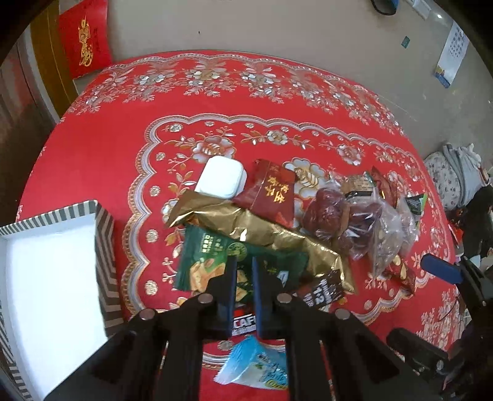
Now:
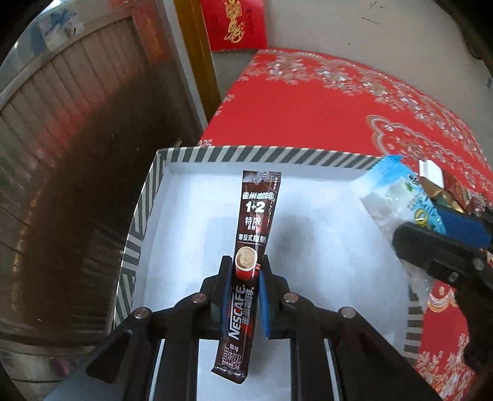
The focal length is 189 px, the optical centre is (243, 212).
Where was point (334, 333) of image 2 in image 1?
on the gripper
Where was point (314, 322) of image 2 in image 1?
on the gripper
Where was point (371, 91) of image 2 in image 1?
[189, 82]
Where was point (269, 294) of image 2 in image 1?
on the gripper
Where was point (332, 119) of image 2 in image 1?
[101, 148]
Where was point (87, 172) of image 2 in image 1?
out of view
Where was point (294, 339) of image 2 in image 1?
on the gripper
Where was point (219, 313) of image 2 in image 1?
on the gripper
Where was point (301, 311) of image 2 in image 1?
on the gripper
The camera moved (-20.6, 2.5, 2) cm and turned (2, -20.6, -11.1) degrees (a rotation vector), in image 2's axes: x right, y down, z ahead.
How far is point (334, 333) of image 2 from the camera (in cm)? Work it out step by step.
Match in image 1: it moves with the camera, so can't triangulate
Depth: about 6.1 cm
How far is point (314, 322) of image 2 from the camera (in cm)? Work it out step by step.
Match in image 1: it moves with the camera, so can't triangulate
Depth: about 6.2 cm
